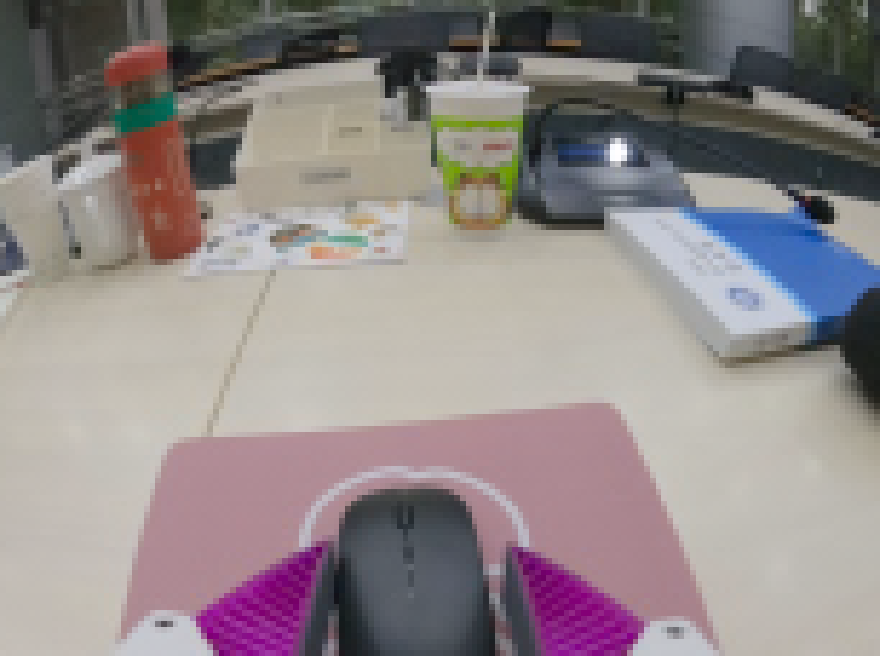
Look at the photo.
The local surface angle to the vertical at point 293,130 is 57°.
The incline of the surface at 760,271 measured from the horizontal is 1°.
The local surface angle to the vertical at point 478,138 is 1°.
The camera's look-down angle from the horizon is 36°.
